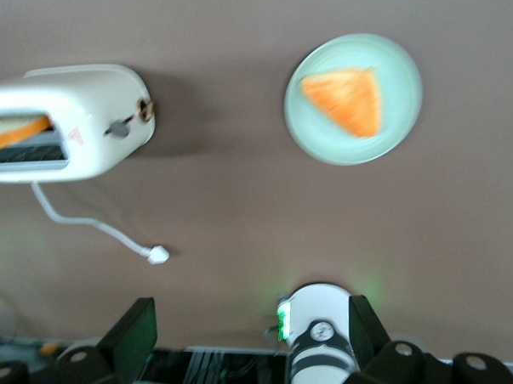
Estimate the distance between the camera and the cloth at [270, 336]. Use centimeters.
Cloth not found
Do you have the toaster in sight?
Yes
